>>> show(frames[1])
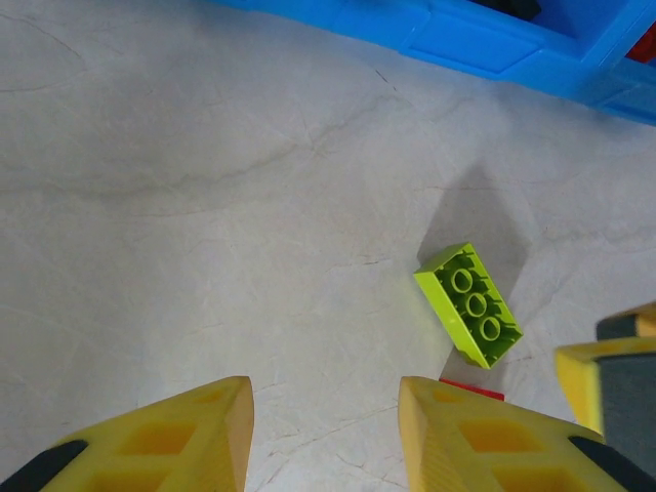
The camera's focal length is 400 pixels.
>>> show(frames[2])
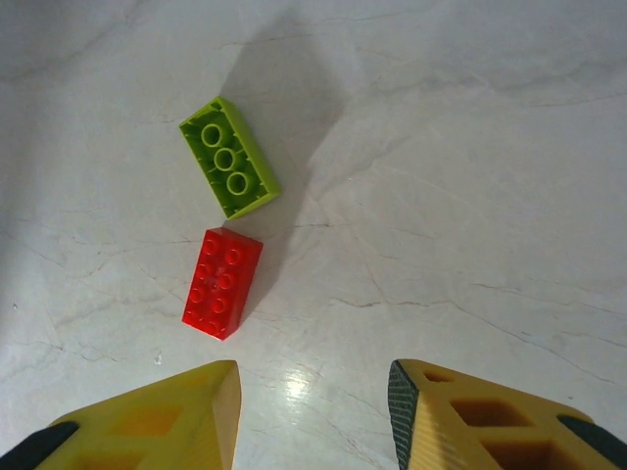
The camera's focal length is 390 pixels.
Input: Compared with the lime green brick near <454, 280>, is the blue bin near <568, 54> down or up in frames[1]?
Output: up
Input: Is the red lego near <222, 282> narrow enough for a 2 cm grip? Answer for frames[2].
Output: nope
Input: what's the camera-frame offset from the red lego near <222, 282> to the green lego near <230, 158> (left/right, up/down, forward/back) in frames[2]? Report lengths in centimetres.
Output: 0.4 cm right, 7.4 cm up, 0.1 cm forward
